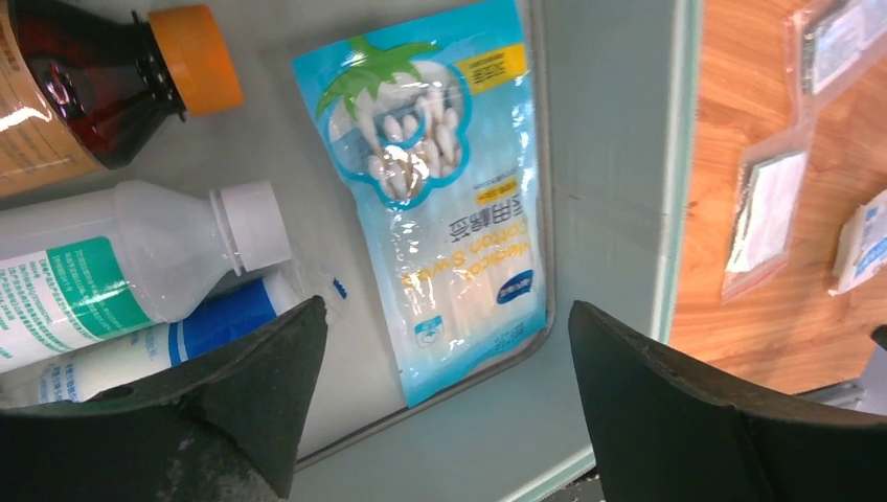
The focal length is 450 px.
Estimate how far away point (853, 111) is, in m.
0.364
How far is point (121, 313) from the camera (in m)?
0.127
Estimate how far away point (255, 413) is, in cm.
9.3
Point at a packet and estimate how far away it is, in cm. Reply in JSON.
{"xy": [416, 89], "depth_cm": 16.7}
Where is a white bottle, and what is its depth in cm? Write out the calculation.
Position in the image: (118, 255)
Opposite edges: (110, 189), (150, 326)
Size in the image = √((150 − 110)² + (326 − 189)²) = 143 px
Actual size ≈ 4.1 cm
Distance from the camera = focal length × actual size / size in the image = 450 × 4.1 / 143 = 12.9 cm
